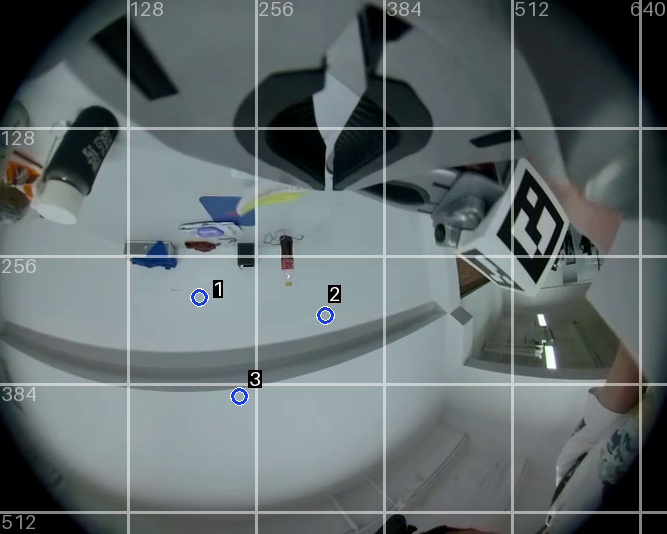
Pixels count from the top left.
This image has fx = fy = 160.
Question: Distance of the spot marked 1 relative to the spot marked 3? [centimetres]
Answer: 57 centimeters

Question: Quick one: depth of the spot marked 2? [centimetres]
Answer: 105 centimeters

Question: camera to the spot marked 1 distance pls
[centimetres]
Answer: 72 centimeters

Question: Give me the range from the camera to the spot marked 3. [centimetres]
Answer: 60 centimeters

